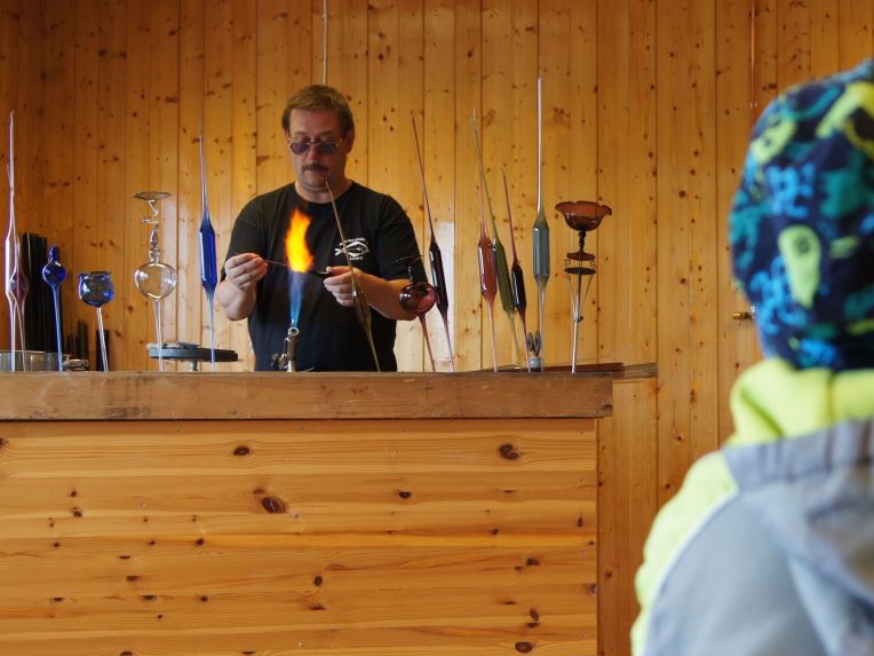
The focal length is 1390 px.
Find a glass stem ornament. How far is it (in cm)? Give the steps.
Pixel: (539, 247)
Edge pixels: (539, 77), (539, 368)
Size in pixels = 368 - 77 = 291 px
Physical size ≈ 64.4 cm
Distance = focal length × physical size / size in pixels = 1390 × 64.4 / 291 = 307.6 cm
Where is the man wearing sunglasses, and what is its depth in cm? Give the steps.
Pixel: (326, 246)
Edge pixels: (319, 85), (319, 369)
Size in pixels = 369 - 85 = 284 px
Physical size ≈ 70.5 cm
Distance = focal length × physical size / size in pixels = 1390 × 70.5 / 284 = 345.1 cm
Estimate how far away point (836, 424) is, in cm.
153.0
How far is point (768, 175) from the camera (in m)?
1.54
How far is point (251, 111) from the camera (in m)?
4.78
